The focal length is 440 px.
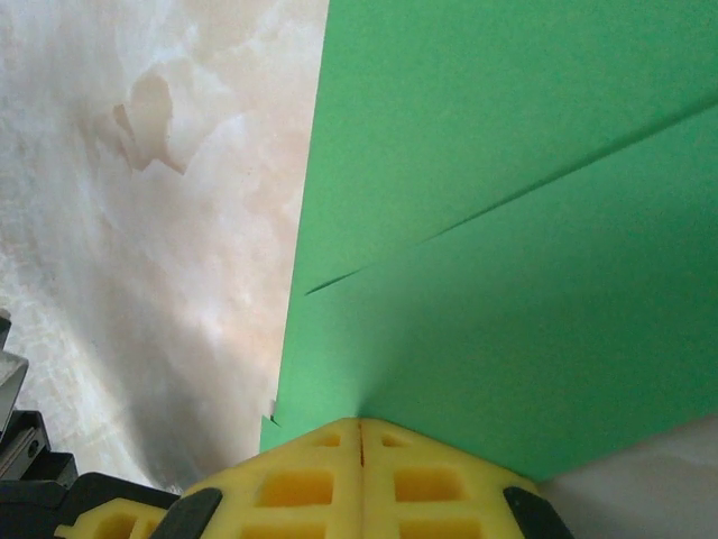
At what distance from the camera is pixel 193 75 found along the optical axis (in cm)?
10.8

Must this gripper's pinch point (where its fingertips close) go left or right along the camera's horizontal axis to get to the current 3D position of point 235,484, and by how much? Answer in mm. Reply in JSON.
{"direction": "left", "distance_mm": 19}

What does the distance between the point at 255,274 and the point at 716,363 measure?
0.292ft

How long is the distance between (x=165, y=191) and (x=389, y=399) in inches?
3.63

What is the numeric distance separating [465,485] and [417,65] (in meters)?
0.064

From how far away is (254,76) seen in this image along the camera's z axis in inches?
3.66

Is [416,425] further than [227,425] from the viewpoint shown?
No

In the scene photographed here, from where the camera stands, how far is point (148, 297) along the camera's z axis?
15.6cm

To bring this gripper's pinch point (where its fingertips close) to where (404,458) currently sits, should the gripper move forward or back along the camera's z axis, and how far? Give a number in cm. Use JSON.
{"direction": "back", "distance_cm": 2.1}

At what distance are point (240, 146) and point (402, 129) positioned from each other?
0.046 m

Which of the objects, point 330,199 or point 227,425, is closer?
point 330,199

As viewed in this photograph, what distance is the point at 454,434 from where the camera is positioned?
7.6cm

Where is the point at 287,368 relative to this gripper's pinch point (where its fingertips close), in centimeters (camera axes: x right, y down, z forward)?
(-1.8, -1.2, 1.4)

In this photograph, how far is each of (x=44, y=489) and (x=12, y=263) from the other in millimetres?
238

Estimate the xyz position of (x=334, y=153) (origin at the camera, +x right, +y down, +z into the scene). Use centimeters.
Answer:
(-0.5, -2.3, 8.2)

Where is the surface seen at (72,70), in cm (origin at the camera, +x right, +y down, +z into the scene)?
(-10.4, -7.4, 15.9)

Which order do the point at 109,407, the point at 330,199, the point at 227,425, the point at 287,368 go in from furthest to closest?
the point at 109,407 → the point at 227,425 → the point at 287,368 → the point at 330,199

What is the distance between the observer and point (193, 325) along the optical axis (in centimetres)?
13.7

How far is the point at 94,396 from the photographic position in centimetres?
23.4

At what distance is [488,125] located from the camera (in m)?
0.062

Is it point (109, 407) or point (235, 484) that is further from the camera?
point (109, 407)

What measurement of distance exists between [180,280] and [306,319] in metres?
0.058

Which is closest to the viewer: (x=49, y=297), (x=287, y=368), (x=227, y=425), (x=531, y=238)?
(x=531, y=238)

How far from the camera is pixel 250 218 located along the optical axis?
0.104 m

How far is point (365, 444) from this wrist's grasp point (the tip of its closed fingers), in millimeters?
16

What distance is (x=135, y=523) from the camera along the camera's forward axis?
0.137 metres

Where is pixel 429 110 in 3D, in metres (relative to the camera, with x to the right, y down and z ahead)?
(0.011, -0.025, 0.067)
